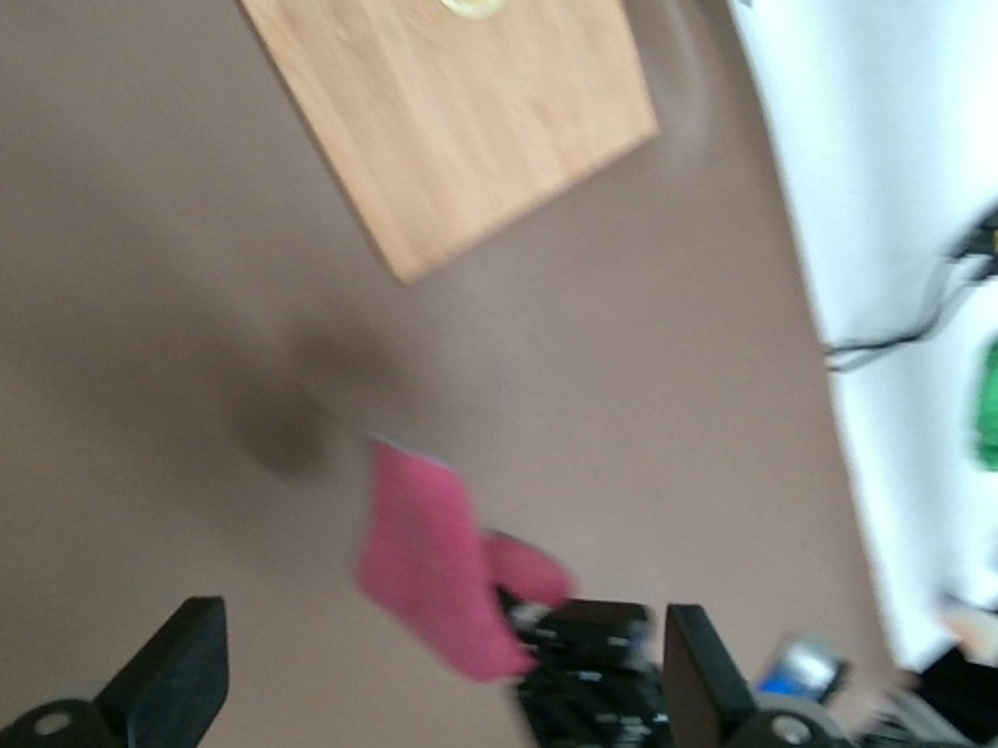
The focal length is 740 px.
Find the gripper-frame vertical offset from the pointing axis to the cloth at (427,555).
Down 6.6 cm
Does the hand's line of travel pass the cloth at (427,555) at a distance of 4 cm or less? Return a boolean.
False
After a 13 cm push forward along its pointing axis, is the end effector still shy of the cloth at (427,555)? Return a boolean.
True
